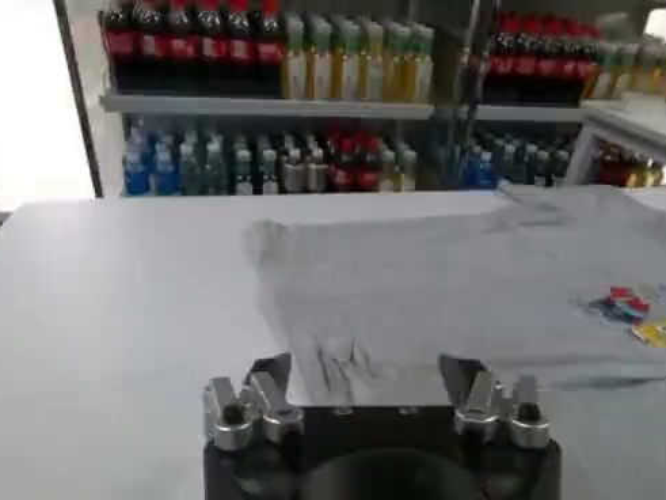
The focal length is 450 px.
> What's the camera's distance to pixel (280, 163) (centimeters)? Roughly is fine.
The camera is 130 cm from pixel (280, 163).
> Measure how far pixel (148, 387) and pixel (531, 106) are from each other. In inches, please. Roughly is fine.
Roughly 55 in in a straight line.
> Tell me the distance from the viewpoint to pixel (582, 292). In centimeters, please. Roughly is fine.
Looks like 41 cm.
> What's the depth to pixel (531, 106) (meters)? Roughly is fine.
1.37 m from the camera.
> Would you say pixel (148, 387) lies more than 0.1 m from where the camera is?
yes
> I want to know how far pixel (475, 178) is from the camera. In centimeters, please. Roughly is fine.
About 144 cm from the camera.
